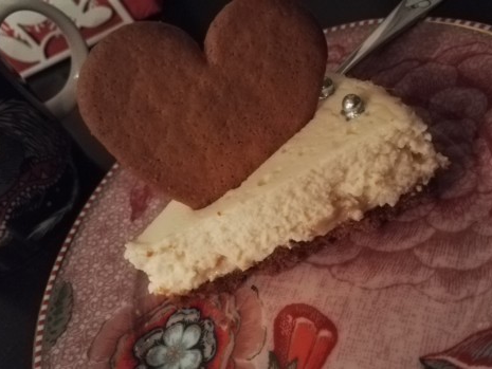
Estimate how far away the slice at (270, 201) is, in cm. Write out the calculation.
Opposite edges: (154, 294), (403, 102)
Actual span ≈ 11.3 cm
Span in pixels = sqrt((403 - 154)^2 + (294 - 102)^2) = 314 px
Focal length ≈ 470 px
Depth = focal length * actual span / span in pixels = 470 * 11.3 / 314 = 16.9 cm
